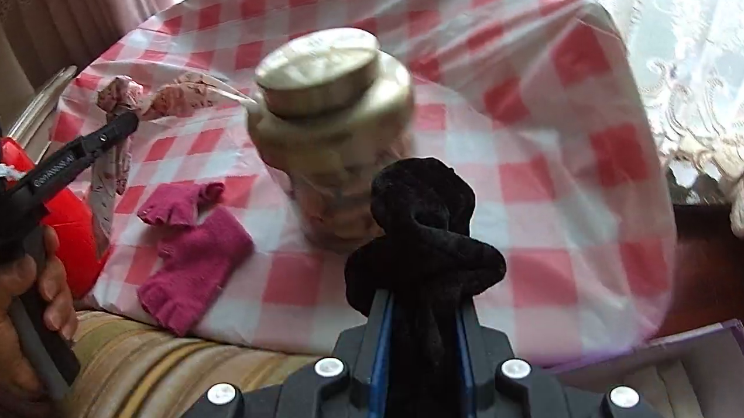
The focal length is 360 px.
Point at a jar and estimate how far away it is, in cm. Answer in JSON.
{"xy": [332, 117], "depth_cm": 22.9}
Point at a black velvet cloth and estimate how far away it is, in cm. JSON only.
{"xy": [427, 259], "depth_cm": 10.8}
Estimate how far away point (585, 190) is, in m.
0.323
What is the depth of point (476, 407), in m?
0.069
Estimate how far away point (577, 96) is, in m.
0.324
